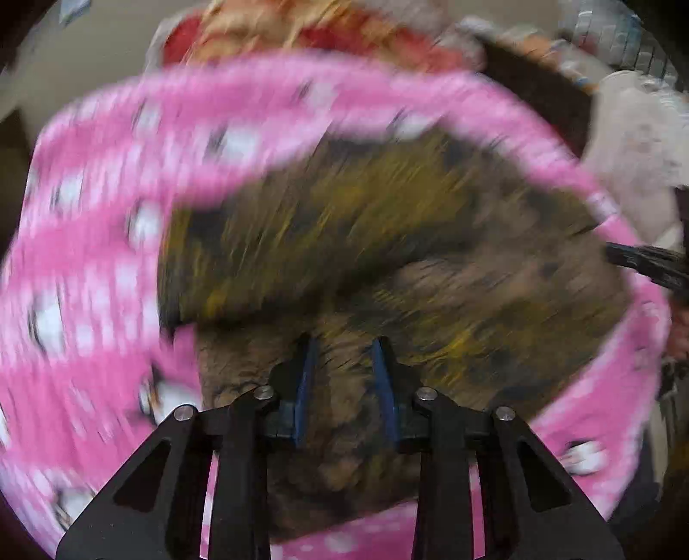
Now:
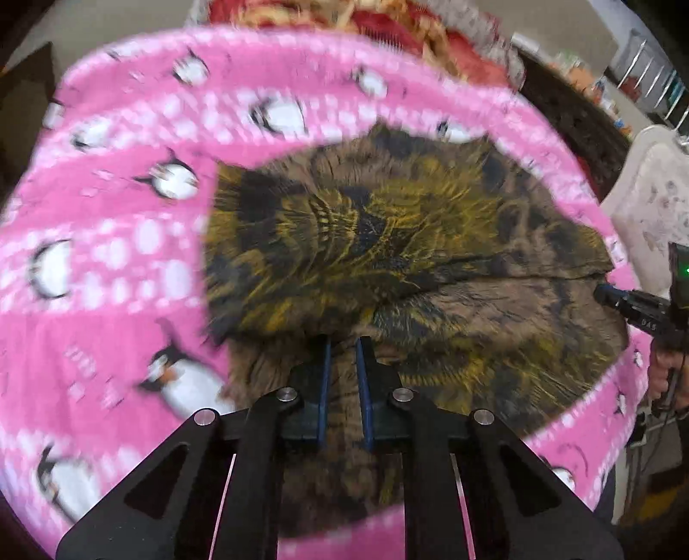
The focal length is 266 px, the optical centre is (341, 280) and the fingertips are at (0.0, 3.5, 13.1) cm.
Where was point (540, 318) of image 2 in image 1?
[527, 286]
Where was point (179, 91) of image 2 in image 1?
[138, 141]
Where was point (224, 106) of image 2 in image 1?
[180, 147]
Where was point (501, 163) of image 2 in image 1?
[465, 143]
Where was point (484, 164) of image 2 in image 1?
[446, 147]
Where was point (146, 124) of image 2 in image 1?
[112, 177]
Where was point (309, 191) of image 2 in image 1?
[255, 211]
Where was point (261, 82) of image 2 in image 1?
[212, 116]
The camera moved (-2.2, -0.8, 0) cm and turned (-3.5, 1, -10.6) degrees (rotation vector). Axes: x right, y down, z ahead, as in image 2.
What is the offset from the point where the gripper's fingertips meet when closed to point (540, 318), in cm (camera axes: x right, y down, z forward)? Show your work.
In image 1: (527, 286)
Lens distortion: too large to triangulate
Estimated depth ≈ 15.8 cm
Right of the camera ≈ 15.0 cm
Down from the camera ≈ 2.9 cm
Offset = (right, down, depth) - fingertips = (15.0, 2.9, 15.8) - (0.0, 3.5, 13.1) = (15.0, -0.6, 2.7) cm
Would closing now pinch that exact spot? no
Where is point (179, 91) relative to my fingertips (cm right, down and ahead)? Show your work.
In image 1: (138, 141)
Lens distortion: too large to triangulate
Estimated depth ≈ 16.0 cm
Right of the camera ≈ -14.6 cm
Down from the camera ≈ -17.1 cm
Offset = (right, down, depth) - fingertips = (-14.6, -17.1, 16.0) - (0.0, 3.5, 13.1) = (-14.6, -20.6, 2.9) cm
Would closing now pinch that exact spot? no
